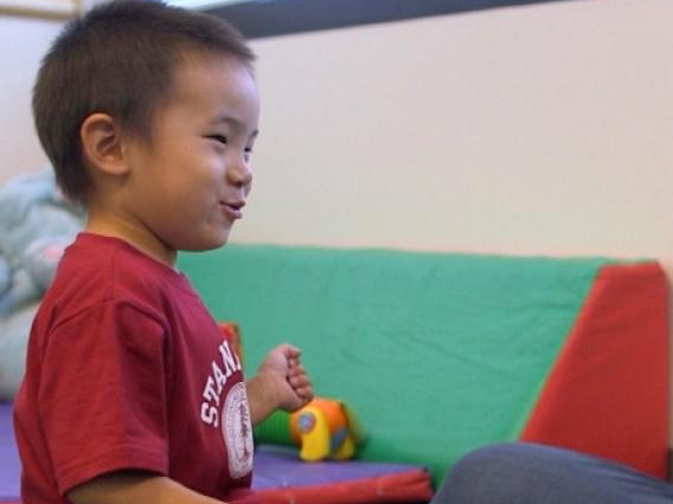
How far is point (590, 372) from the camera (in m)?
1.99
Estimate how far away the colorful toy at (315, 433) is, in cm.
215.0
